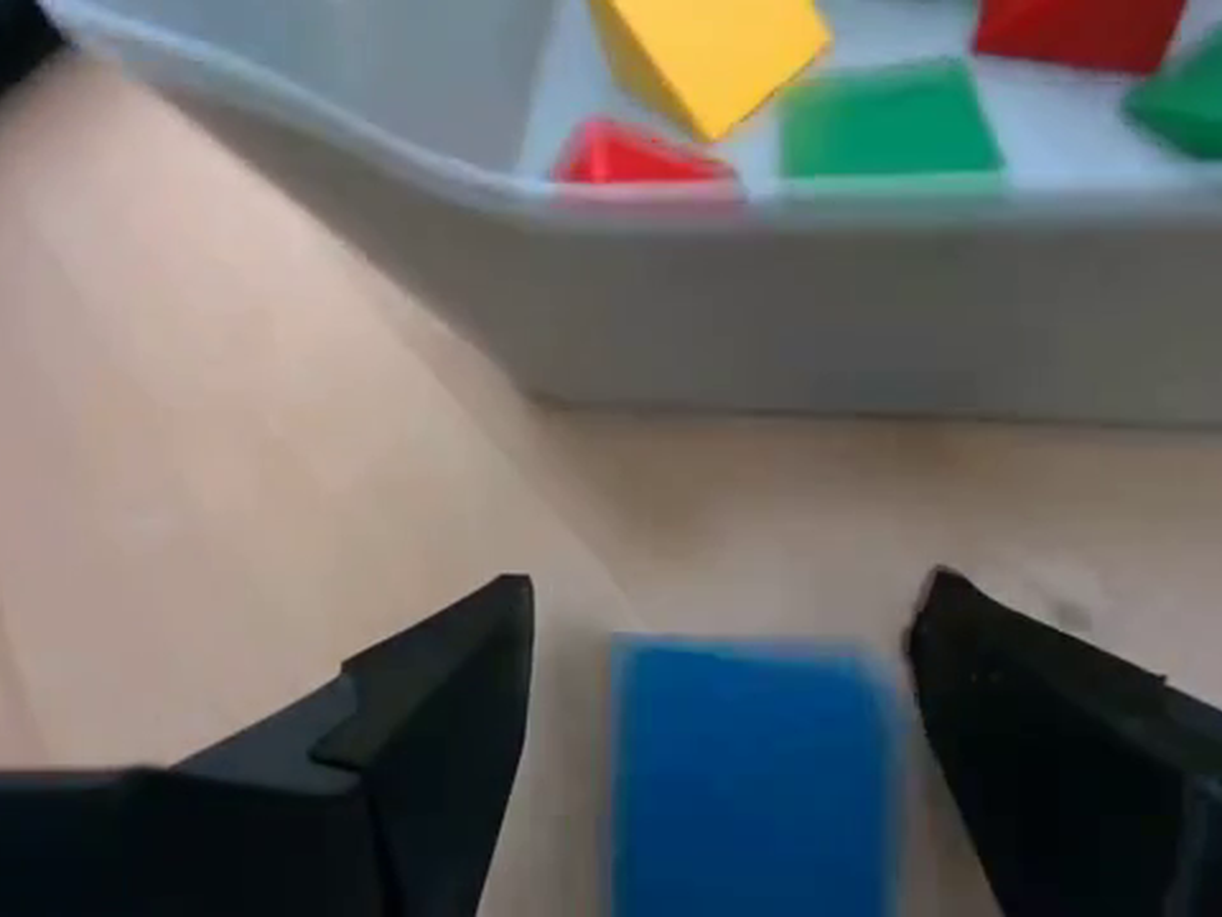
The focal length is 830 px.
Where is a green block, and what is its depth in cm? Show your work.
Location: (892, 118)
Endpoints: (781, 122), (982, 118)
Span in the image = sqrt((982 - 781)^2 + (122 - 118)^2) = 201 px
Physical span: about 3.2 cm
Distance = focal length * physical span / span in the image = 830 * 3.2 / 201 = 13.2 cm
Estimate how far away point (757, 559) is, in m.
0.120
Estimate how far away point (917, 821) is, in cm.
10.1
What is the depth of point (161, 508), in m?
0.153
